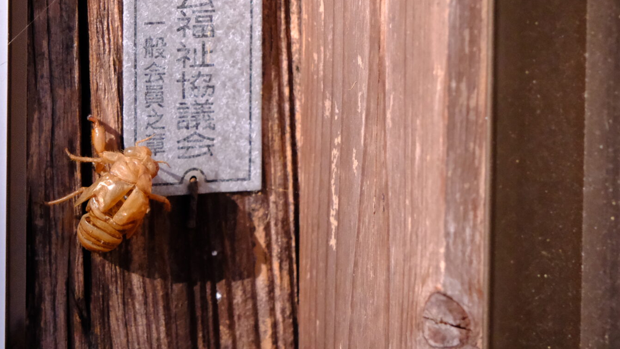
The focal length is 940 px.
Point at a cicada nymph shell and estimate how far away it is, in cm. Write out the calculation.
Pixel: (114, 192)
Edge pixels: (100, 251), (125, 150)
Span in the image = sqrt((125 - 100)**2 + (251 - 150)**2) = 104 px
True span ~ 2.6 cm
Distance = focal length * true span / span in the image = 940 * 2.6 / 104 = 23.5 cm
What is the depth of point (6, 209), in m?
0.235
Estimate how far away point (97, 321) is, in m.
0.248
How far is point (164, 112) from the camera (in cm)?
24.7
